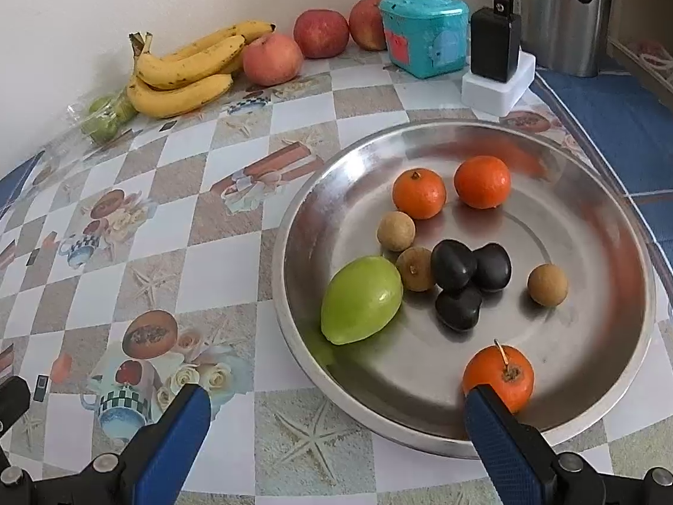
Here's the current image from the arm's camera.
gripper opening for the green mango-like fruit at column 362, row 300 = 4.9cm
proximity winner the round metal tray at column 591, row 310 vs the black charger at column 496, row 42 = the round metal tray
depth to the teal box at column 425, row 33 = 29.5cm
